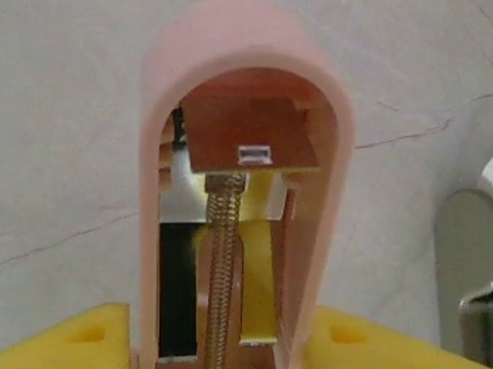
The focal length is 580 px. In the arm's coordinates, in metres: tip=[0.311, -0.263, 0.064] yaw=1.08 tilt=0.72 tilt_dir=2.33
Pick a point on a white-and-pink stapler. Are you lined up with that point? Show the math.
White-and-pink stapler: pixel (244, 104)
Where the gripper would land, going straight down: (217, 339)
Offset right in the image: about -0.007 m (measured parallel to the ground, though from here the point appears right of the landing spot)
Offset up in the image: about 0.028 m
Image right, in the arm's axes = (cos(yaw), sin(yaw)) = (cos(1.08), sin(1.08)) = (0.471, 0.882)
Image up, in the arm's axes = (-sin(yaw), cos(yaw)) = (-0.882, 0.471)
Move = offset right * image right + offset up * image up = -0.007 * (0.471, 0.882) + 0.028 * (-0.882, 0.471) = (-0.028, 0.007) m
Goal = tip + move = (0.311, -0.263) + (-0.028, 0.007) = (0.283, -0.256) m
Distance to move = sqrt((-0.028)^2 + 0.007^2) = 0.029 m
Lined up (within 0.02 m)? 0.029 >= 0.02, so no
